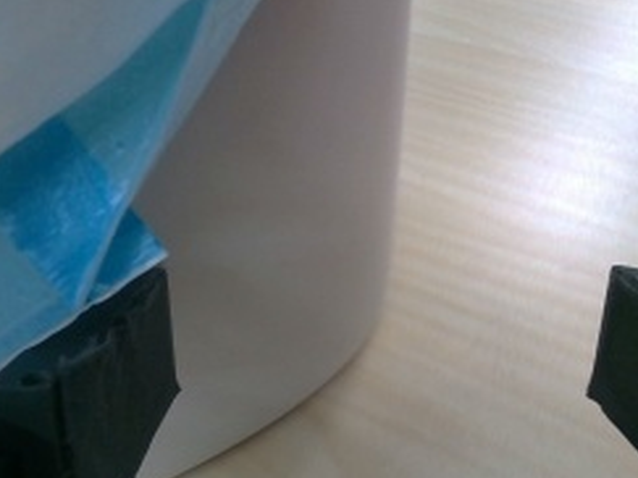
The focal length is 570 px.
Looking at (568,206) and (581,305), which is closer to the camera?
(581,305)

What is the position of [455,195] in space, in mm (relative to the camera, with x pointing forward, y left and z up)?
(223, -54, 17)

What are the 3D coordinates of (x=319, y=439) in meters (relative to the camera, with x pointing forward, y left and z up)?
(0.160, 0.000, -0.057)

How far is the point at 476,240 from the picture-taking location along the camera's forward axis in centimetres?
20.7

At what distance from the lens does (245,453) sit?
15.9cm

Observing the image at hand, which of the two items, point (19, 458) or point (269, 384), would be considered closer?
point (19, 458)

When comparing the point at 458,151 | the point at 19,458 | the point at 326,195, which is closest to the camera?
the point at 19,458

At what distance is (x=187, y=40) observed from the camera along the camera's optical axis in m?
0.084

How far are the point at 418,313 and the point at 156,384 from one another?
0.380 ft

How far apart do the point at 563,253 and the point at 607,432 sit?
0.066 metres

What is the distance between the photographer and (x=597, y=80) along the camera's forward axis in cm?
27.1

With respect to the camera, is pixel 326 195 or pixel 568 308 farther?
pixel 568 308

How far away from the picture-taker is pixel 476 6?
327 mm

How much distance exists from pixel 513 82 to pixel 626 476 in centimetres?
18.8

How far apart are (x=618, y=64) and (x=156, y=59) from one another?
10.49 inches

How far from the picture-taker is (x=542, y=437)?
15.6cm

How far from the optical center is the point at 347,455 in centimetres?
15.6

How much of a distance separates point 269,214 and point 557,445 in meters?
0.106

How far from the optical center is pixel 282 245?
120 millimetres

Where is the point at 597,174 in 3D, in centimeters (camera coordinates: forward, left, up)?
(22.7, -11.2, 2.6)

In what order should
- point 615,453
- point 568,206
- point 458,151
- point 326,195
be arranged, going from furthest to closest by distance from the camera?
point 458,151 → point 568,206 → point 615,453 → point 326,195

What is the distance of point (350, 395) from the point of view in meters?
0.168

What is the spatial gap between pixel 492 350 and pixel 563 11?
0.232 meters
